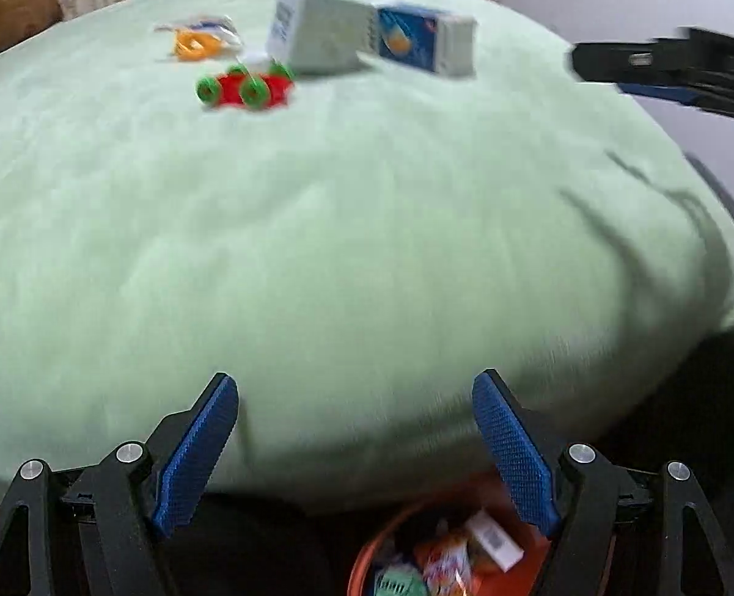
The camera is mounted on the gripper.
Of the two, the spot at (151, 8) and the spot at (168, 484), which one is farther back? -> The spot at (151, 8).
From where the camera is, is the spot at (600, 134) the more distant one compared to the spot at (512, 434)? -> Yes.
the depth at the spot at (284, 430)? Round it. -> 13 cm.
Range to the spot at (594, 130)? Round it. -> 28 cm.
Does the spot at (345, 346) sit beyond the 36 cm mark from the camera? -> No.
